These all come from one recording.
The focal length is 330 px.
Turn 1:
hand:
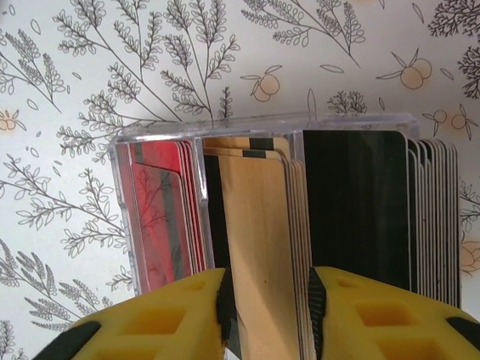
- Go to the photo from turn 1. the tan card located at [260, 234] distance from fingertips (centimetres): 2.0
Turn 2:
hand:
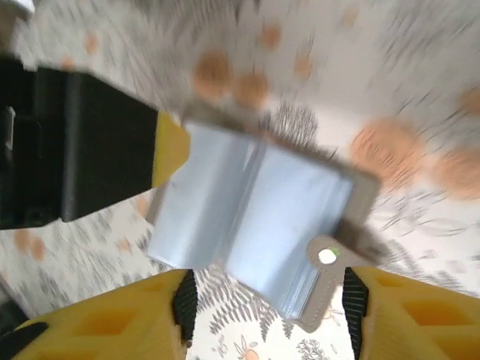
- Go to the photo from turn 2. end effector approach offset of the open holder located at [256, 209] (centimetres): 11.7
